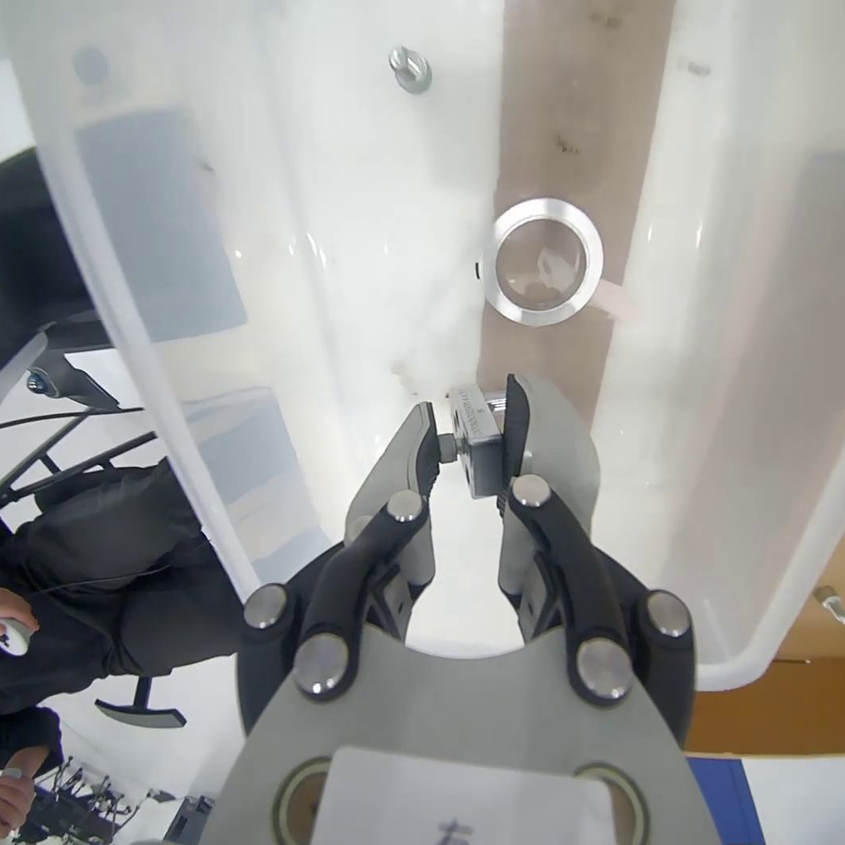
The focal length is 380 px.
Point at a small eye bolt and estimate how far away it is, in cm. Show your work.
Position in the image: (410, 70)
Edges: (401, 46), (421, 93)
Size in pixels = sqrt((421 - 401)^2 + (93 - 46)^2) = 51 px
Actual size: about 1.8 cm
Depth = focal length * actual size / size in pixels = 380 * 1.8 / 51 = 13.4 cm
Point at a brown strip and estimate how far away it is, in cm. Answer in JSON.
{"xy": [574, 120], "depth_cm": 13.9}
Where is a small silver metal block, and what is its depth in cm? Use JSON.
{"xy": [481, 454], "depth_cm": 11.8}
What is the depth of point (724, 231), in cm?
15.1
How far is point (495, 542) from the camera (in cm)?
24.7
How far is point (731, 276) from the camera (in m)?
0.16
